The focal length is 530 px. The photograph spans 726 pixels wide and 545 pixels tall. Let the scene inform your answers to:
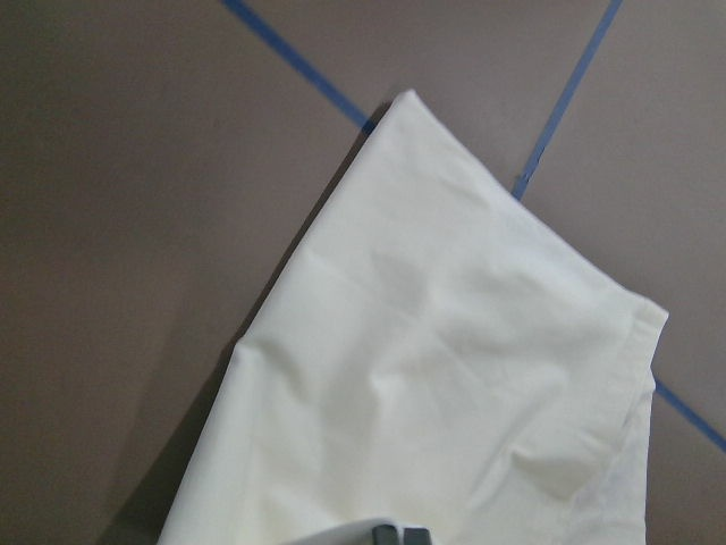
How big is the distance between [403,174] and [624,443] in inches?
10.70

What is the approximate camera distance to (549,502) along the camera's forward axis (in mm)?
379

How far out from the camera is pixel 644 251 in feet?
1.507

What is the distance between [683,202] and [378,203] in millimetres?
320

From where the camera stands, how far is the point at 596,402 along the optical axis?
0.401 metres

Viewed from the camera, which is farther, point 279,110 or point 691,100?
point 691,100

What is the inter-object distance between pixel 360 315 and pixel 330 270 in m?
0.033

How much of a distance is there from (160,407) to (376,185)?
0.612 feet

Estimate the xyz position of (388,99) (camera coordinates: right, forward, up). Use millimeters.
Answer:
(17, 362, 121)

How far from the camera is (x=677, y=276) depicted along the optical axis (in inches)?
18.69

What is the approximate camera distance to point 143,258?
0.291 metres

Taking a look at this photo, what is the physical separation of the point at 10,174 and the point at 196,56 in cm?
11.9

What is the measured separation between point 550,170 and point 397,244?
160 mm

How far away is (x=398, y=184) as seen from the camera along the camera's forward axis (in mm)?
353

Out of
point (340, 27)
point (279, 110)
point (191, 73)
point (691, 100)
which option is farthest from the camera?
point (691, 100)

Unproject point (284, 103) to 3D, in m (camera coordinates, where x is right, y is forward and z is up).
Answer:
(-0.050, 0.330, 0.107)

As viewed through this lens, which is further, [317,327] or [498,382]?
[498,382]

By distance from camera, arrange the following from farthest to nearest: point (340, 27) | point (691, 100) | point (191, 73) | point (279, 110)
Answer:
point (691, 100) → point (340, 27) → point (279, 110) → point (191, 73)

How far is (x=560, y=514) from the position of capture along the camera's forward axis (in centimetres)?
38.2

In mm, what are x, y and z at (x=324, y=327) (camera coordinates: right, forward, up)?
(-23, 319, -31)

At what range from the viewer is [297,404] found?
0.309 meters

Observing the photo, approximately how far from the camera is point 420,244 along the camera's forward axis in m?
0.351

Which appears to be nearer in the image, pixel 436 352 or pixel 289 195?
pixel 289 195
